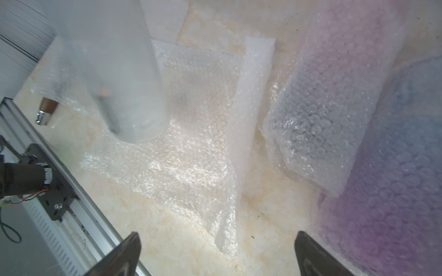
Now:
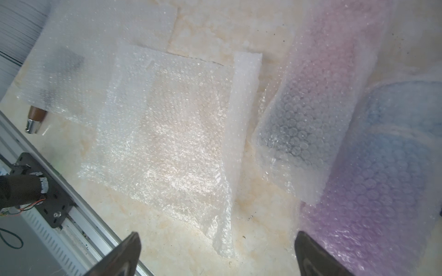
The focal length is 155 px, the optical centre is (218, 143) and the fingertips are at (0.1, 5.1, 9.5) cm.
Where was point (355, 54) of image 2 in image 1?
[383, 25]
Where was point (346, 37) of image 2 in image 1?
[371, 8]
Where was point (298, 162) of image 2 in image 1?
[318, 143]
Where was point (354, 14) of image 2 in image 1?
out of view
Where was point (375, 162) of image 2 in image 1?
[412, 144]
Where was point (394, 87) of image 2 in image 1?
[430, 62]
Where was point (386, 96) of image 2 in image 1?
[420, 73]
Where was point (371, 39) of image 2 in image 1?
[400, 11]
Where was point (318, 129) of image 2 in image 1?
[342, 106]
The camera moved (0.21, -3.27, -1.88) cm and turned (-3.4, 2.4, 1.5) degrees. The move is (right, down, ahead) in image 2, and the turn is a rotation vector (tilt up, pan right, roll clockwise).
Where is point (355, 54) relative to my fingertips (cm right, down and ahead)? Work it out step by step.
Match in image 1: (383, 25)
Lens distortion: small
With the camera's turn undone = (383, 25) rotated by (3.4, -2.4, -1.5) degrees = (374, 11)
Disparity in y = 11 - 54 = -43 px
Pixels from centre = 11 - 143 = -132 px
Depth = (focal length · move down - pixels from centre · move ahead) / disparity = (155 · (-3.27) - (-132) · (-1.88)) / (-43) = (-506.85 - 248.16) / (-43) = -755.01 / (-43) = 17.6 cm
Right of the camera ≈ 15.6 cm
Down from the camera ≈ -9.5 cm
From the fingertips = (right, down, depth) - fingertips = (15.6, -9.5, 17.6) - (0.1, 5.1, 9.5) = (15.5, -14.6, 8.1) cm
Between the fingers? no
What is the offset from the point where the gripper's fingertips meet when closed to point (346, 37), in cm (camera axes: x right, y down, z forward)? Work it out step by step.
Match in image 1: (371, 8)
Lens distortion: small
With the camera's turn undone = (371, 8) rotated by (3.4, -2.4, -1.5) degrees = (363, -7)
Disparity in y = -7 - 37 = -44 px
Pixels from centre = -7 - 143 = -150 px
Depth = (focal length · move down - pixels from centre · move ahead) / disparity = (155 · (-3.27) - (-150) · (-1.88)) / (-44) = (-506.85 - 282) / (-44) = -788.85 / (-44) = 17.9 cm
Right of the camera ≈ 14.8 cm
Down from the camera ≈ -11.4 cm
From the fingertips = (right, down, depth) - fingertips = (14.8, -11.4, 17.9) - (0.1, 5.1, 9.5) = (14.7, -16.5, 8.4) cm
Between the fingers? no
